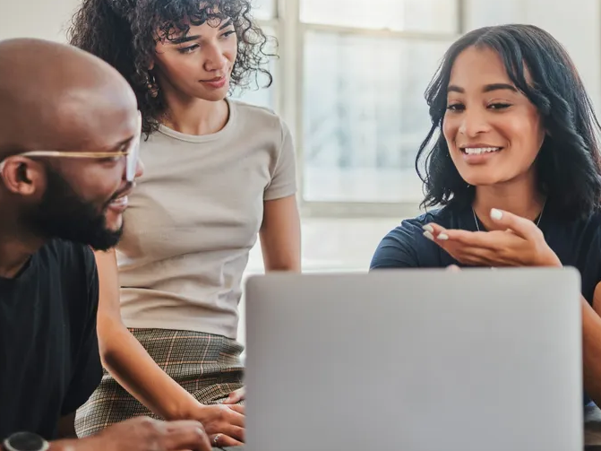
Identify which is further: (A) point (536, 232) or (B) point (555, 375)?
(A) point (536, 232)

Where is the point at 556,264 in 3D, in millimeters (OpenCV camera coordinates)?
(389, 59, 1332)

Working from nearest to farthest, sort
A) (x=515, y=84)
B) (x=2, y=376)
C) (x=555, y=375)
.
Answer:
(x=555, y=375)
(x=2, y=376)
(x=515, y=84)

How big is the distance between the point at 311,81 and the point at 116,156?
3810 millimetres

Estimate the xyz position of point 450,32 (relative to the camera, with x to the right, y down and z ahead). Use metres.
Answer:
(0.86, -1.12, 5.10)

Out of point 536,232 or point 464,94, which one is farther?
point 464,94

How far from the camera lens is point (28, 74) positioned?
1.05 meters

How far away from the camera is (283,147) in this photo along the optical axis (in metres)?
1.97

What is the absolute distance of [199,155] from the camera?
71.7 inches

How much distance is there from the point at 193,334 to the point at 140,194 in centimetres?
29

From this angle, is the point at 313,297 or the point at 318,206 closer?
the point at 313,297

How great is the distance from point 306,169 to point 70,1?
1.50m

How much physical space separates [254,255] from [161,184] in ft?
9.77

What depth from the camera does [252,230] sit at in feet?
6.17

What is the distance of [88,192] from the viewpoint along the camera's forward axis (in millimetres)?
1103

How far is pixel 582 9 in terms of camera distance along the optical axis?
487cm

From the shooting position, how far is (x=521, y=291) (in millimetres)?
805

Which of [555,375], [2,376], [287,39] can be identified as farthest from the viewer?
[287,39]

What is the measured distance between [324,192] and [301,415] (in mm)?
4038

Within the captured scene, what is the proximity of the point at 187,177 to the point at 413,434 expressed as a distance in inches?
42.6

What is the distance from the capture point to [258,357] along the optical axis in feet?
2.69

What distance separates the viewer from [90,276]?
1.30 meters

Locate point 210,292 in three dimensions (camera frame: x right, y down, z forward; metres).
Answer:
(-0.18, 0.13, 1.80)
